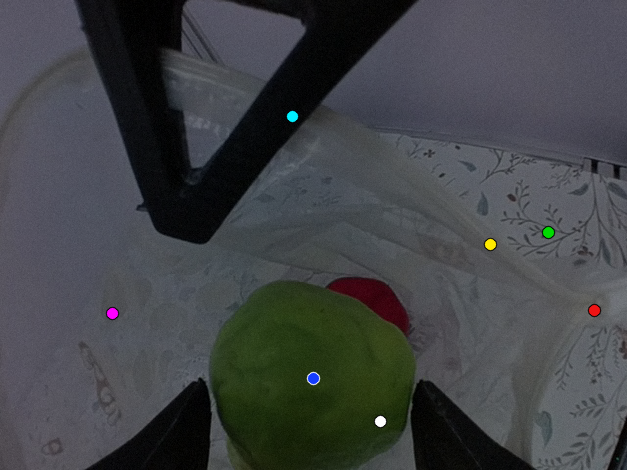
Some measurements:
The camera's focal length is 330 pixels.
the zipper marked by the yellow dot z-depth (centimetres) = 26
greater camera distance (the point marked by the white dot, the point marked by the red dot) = point marked by the red dot
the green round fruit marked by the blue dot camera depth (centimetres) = 8
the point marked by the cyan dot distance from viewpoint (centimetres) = 6
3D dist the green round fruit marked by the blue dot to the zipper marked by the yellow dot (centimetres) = 24
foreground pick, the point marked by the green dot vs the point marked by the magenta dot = point marked by the green dot
